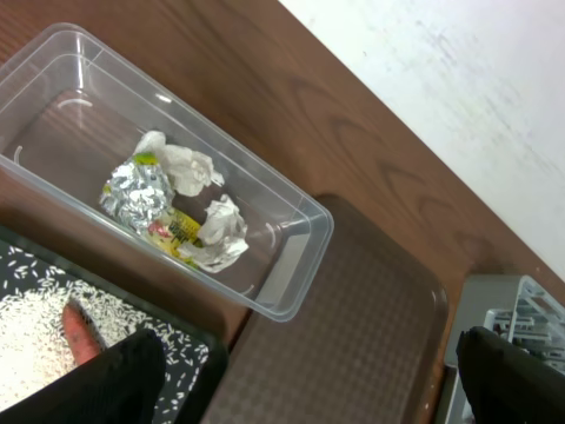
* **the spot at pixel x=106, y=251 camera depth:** 40.6 cm
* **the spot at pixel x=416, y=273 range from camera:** 59.6 cm
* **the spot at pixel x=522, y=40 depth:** 45.0 cm
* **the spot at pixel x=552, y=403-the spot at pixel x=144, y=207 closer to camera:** The spot at pixel x=552, y=403
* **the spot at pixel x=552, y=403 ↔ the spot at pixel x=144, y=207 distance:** 38.6 cm
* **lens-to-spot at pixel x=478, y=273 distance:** 67.4 cm
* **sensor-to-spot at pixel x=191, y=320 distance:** 43.0 cm
